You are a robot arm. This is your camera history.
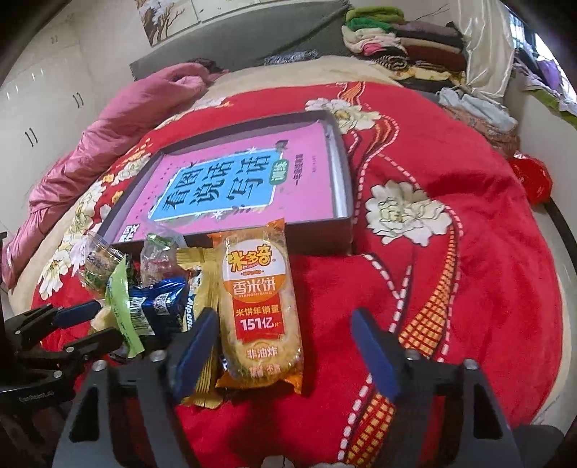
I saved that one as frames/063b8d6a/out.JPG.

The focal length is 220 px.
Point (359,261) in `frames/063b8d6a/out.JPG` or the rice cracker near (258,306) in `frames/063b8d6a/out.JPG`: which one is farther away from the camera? Point (359,261) in `frames/063b8d6a/out.JPG`
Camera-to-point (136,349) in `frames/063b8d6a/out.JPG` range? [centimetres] 11.8 cm
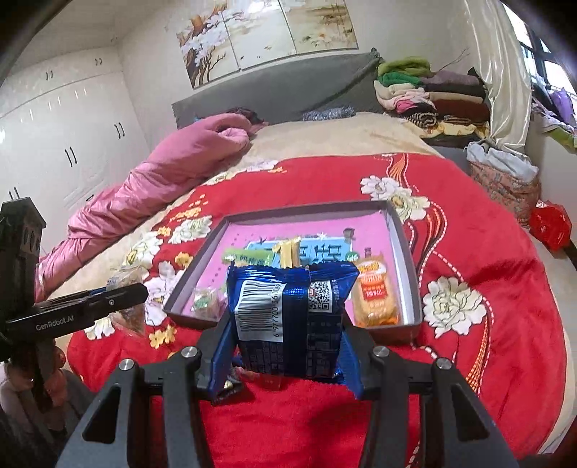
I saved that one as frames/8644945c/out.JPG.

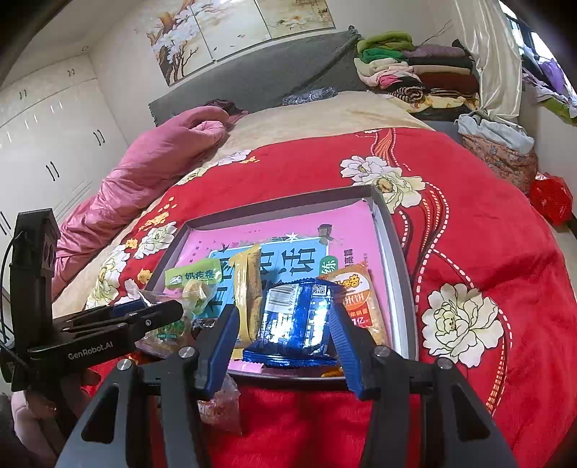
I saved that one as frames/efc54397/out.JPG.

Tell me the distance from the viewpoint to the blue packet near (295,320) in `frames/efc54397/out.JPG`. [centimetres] 15.2 cm
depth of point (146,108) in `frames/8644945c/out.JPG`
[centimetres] 195.9 cm
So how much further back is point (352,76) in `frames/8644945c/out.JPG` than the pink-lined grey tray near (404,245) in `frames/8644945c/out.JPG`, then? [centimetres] 117.7 cm
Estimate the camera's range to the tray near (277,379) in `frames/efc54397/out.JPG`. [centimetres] 13.6 cm
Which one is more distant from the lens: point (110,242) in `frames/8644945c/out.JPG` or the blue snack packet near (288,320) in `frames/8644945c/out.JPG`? Point (110,242) in `frames/8644945c/out.JPG`
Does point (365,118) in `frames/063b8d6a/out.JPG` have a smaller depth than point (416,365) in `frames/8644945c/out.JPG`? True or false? False
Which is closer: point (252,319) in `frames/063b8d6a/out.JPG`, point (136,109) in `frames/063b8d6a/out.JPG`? Point (252,319) in `frames/063b8d6a/out.JPG`
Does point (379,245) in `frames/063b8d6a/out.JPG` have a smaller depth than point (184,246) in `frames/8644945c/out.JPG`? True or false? True
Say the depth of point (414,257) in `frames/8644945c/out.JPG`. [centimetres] 25.3 cm
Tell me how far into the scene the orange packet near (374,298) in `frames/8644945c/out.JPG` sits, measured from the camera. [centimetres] 20.4 cm
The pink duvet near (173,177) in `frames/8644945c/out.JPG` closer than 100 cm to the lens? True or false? True
